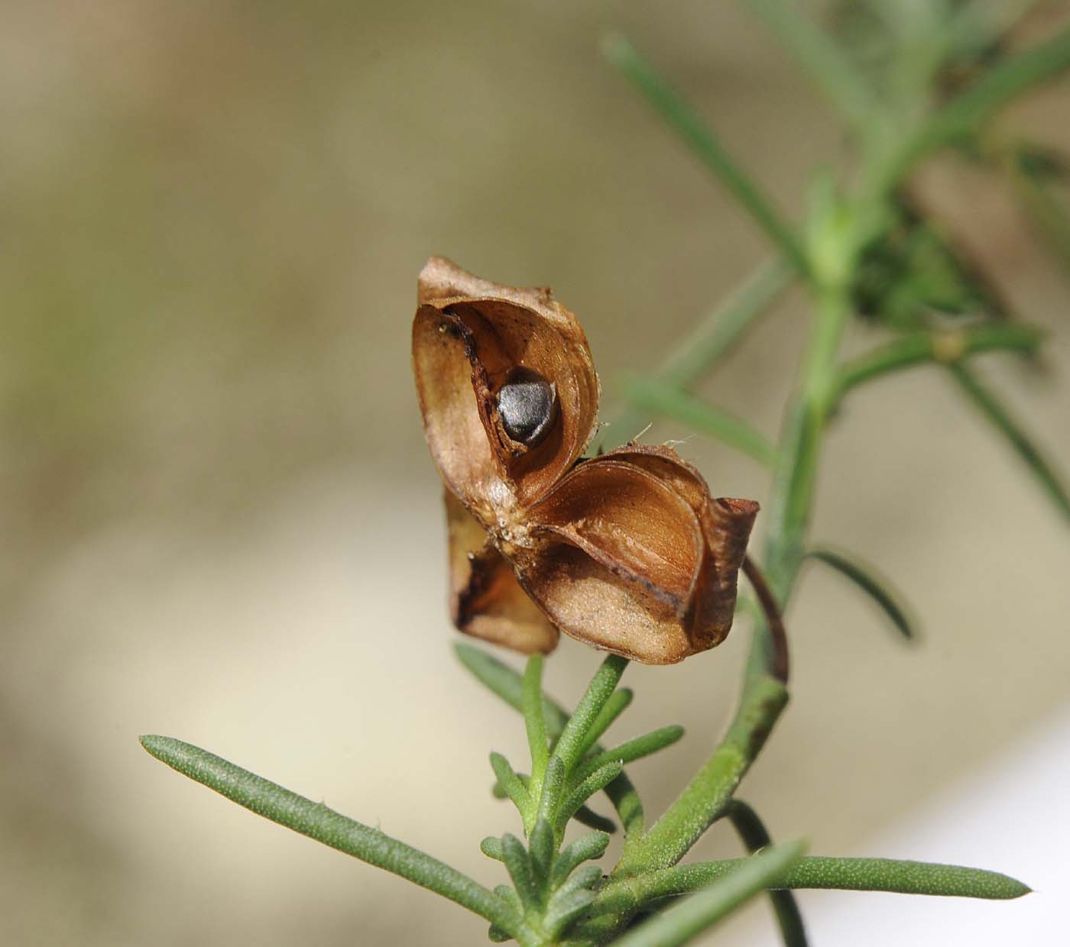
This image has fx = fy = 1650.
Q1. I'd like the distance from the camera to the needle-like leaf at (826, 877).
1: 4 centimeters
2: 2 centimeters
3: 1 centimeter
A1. 1

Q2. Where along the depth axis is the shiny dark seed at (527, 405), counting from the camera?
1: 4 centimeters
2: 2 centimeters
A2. 1

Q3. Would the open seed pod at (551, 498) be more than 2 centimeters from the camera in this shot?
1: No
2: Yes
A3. 2

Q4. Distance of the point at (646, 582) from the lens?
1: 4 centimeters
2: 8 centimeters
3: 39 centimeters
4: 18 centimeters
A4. 1

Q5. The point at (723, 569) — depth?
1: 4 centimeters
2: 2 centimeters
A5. 1

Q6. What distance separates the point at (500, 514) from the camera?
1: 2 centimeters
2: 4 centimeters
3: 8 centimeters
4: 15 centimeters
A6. 2

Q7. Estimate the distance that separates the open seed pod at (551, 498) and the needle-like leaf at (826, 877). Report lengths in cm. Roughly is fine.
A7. 1 centimeter

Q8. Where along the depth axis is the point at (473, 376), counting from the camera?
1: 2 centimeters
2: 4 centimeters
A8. 2

